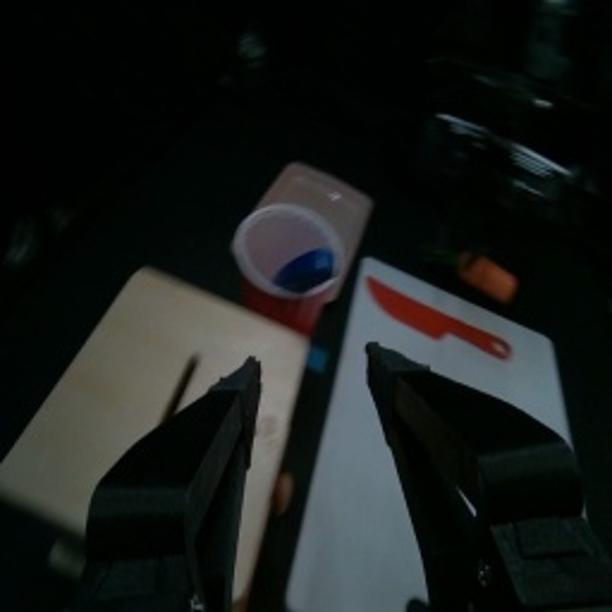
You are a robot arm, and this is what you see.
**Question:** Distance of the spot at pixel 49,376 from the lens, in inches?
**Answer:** 13.8 inches from the camera.

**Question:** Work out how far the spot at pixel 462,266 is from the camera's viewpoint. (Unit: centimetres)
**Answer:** That's 51.5 centimetres.

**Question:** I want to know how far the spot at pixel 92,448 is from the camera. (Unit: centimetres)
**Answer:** The camera is 22.1 centimetres from the spot at pixel 92,448.

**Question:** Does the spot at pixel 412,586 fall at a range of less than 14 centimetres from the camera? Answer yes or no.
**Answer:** No.

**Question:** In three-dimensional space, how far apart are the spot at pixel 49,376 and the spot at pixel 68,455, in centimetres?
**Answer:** Approximately 17.1 centimetres.

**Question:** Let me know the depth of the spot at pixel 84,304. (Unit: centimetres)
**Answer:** Its depth is about 39.7 centimetres.

